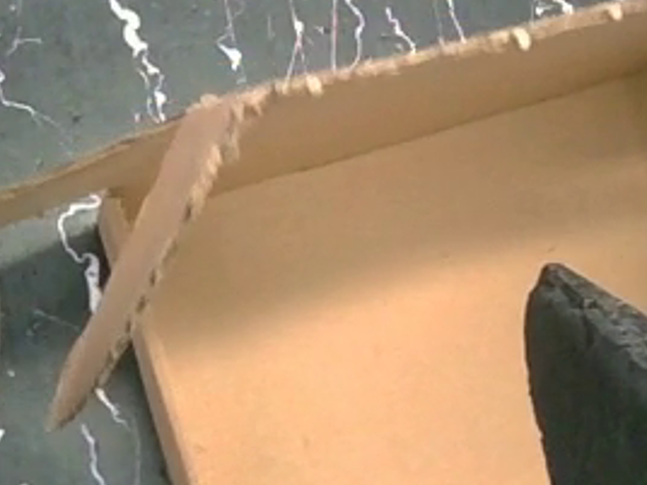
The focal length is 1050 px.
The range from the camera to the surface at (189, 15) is 16.6in.
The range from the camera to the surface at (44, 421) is 15.3in.
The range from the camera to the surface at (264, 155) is 13.5in.
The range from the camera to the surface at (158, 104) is 16.3in.
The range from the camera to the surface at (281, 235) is 16.4in.
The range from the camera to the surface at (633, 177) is 18.0in.
